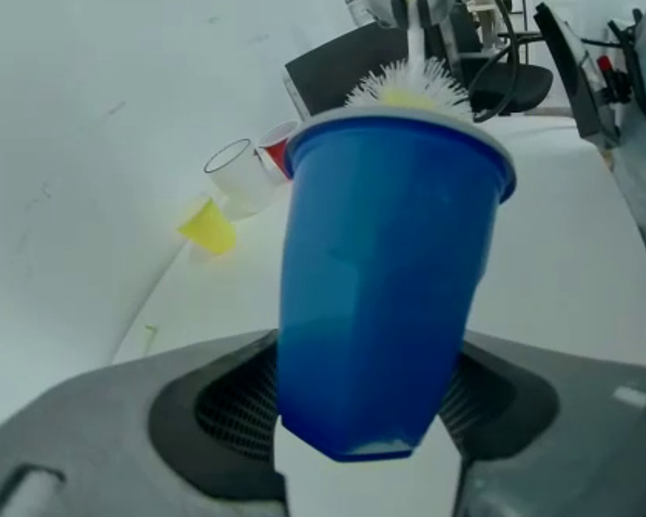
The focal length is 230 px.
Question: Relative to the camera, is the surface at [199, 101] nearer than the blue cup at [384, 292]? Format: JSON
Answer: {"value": false}

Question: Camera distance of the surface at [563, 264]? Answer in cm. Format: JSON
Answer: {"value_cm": 12.9}

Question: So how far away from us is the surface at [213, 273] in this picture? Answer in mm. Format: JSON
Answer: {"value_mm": 315}

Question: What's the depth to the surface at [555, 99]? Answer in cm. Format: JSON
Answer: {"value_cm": 82.9}

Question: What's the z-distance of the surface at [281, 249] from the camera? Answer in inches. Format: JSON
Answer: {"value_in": 11.2}

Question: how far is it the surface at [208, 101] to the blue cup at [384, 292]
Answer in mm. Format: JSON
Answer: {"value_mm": 531}

